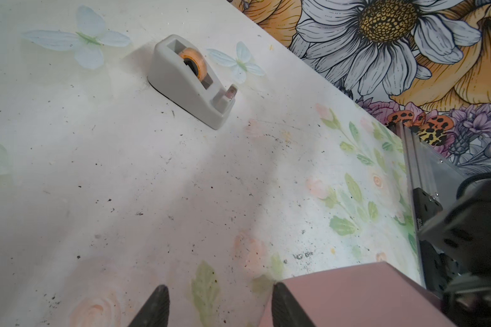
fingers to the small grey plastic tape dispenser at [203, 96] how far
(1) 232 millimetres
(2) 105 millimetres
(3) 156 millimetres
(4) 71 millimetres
(1)
